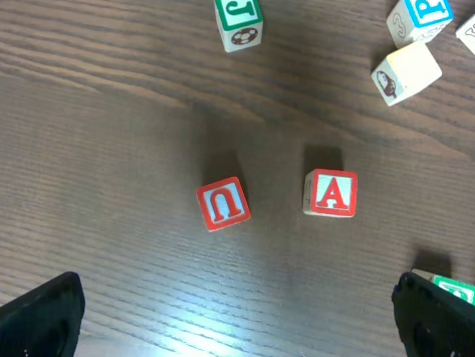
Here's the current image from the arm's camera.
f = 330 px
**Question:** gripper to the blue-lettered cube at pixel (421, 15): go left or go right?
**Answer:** Right.

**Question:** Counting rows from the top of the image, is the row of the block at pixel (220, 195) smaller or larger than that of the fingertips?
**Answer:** Smaller.

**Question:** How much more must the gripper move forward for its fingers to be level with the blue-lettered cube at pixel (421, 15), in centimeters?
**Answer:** Approx. 18.9 centimeters.

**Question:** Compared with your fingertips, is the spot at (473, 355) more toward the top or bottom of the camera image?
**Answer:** Bottom.

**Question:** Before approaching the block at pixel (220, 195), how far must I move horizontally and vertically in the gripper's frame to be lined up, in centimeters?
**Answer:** 0.9 centimeters left; 3.5 centimeters down.

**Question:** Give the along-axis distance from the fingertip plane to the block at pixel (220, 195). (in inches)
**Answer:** Approx. 4.7 inches.

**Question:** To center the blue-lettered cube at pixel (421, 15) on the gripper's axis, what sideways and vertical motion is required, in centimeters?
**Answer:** 13.4 centimeters right; 7.4 centimeters up.

